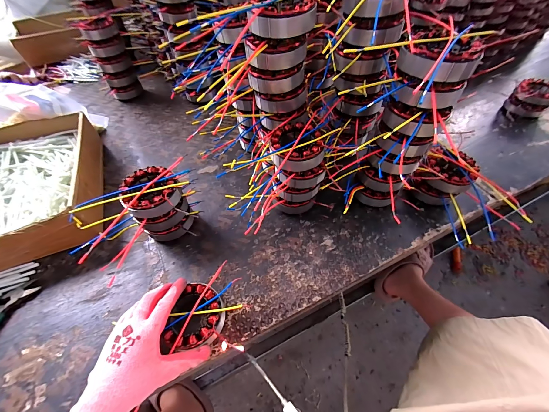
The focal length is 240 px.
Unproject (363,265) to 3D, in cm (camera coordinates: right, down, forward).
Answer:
(14.9, 9.8, 40.2)

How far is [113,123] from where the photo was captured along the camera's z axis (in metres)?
0.66

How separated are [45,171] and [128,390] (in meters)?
0.46

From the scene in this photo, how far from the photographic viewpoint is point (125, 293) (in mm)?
388

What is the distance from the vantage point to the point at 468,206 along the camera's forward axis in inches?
17.74

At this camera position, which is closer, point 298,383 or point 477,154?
point 477,154

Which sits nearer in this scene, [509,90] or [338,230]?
[338,230]

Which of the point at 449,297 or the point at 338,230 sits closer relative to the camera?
the point at 338,230

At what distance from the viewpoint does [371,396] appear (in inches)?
28.45

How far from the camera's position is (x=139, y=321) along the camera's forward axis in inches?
11.53

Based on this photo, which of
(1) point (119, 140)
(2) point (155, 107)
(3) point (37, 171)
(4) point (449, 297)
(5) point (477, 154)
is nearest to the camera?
(3) point (37, 171)

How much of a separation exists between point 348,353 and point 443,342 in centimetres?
19.7

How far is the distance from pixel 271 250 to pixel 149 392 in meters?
0.24

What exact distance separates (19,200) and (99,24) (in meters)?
0.46

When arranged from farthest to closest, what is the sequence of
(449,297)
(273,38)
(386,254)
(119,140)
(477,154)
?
(449,297) → (119,140) → (477,154) → (386,254) → (273,38)

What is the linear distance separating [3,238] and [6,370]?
183 mm

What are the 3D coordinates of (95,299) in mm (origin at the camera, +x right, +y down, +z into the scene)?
(-283, 149, 381)

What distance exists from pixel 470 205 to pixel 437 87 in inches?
10.65

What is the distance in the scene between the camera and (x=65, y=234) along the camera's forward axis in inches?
15.33

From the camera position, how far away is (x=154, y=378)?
0.895ft

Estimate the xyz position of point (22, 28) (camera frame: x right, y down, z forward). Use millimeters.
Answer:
(-936, -661, 895)

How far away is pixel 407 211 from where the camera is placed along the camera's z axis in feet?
1.50

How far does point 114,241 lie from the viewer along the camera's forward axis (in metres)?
0.44
